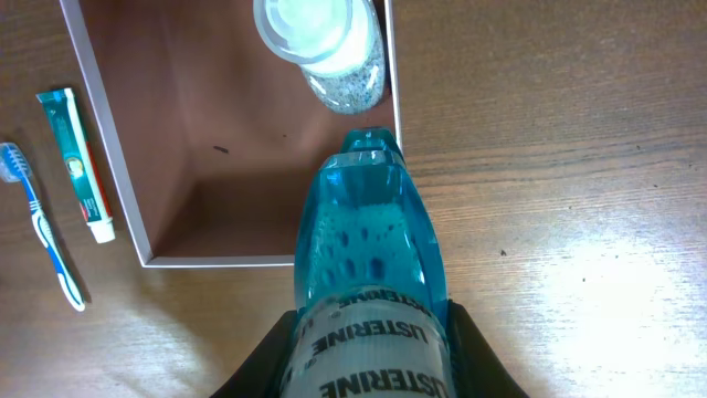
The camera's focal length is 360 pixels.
[INFO] lens-to-surface at 46,42 distance (millimetres): 318
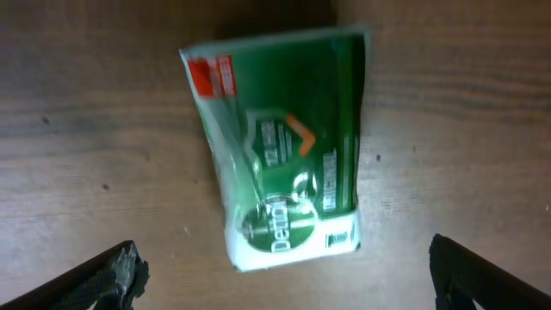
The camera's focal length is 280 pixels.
[INFO] lens-to-surface at 448,209 distance (millimetres): 144
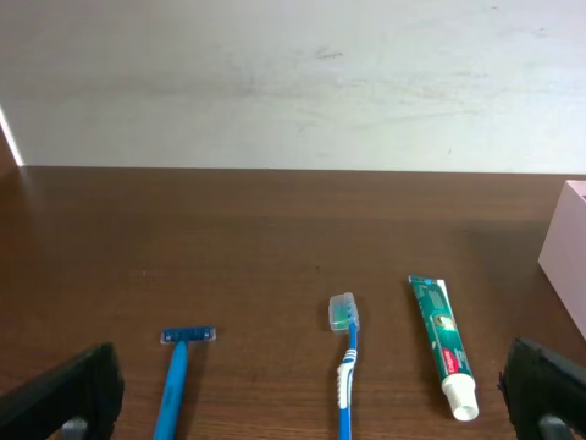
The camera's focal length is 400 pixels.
[INFO] lens-to-surface at 36,311 distance (millimetres): 372
